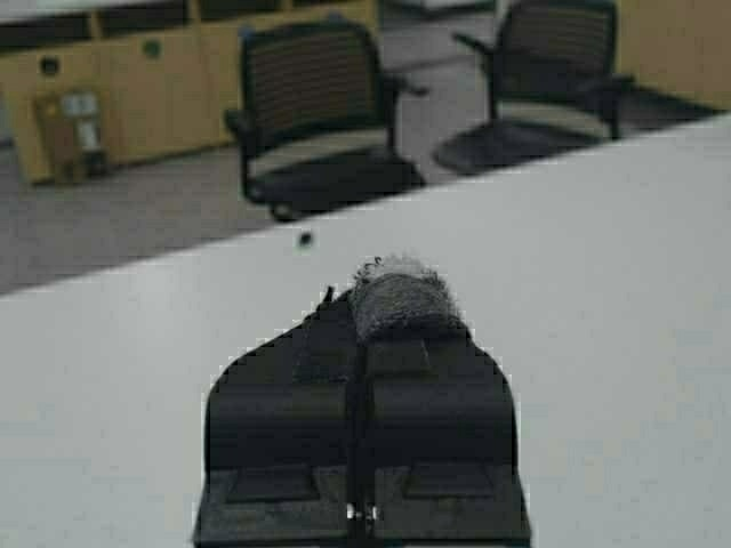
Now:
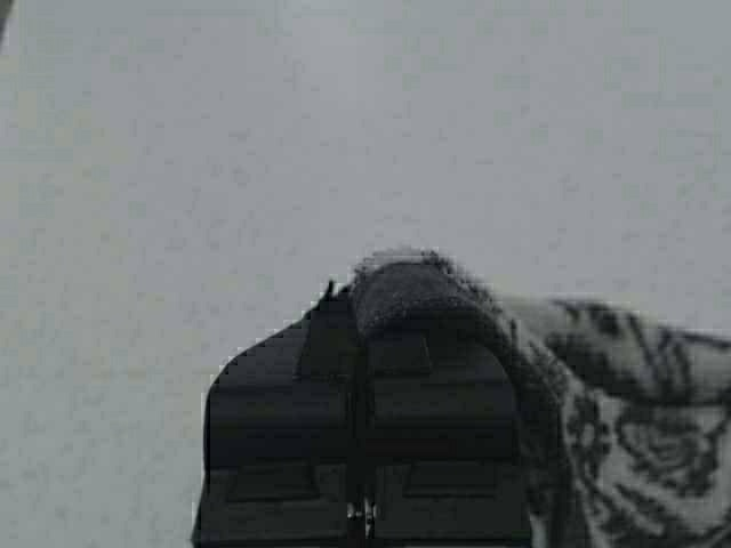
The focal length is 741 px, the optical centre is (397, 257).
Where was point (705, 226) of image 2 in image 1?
out of view
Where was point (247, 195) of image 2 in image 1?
out of view
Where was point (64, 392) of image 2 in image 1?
out of view
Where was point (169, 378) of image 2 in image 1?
out of view
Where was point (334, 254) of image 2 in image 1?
out of view
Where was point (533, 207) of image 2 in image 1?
out of view
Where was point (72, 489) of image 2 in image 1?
out of view
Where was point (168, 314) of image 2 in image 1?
out of view
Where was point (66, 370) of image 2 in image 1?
out of view
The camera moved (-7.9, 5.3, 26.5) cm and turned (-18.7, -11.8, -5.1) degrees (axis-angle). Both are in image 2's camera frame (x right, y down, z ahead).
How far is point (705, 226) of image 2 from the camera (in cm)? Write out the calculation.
Match in image 1: out of view, so can't triangulate
Depth by eye ≈ 34.2 cm
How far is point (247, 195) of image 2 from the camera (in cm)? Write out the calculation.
Match in image 1: out of view, so can't triangulate
Depth by eye ≈ 39.6 cm
